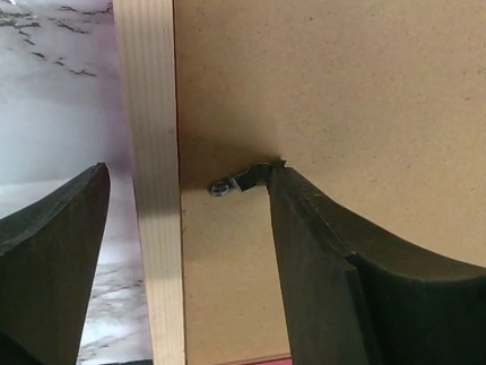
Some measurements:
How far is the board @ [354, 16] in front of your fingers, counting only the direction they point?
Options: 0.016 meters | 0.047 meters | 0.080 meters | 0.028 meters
0.028 meters
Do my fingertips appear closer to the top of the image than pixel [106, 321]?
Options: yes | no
yes
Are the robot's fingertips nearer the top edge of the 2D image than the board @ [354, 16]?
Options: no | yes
no
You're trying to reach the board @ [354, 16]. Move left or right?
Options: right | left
right
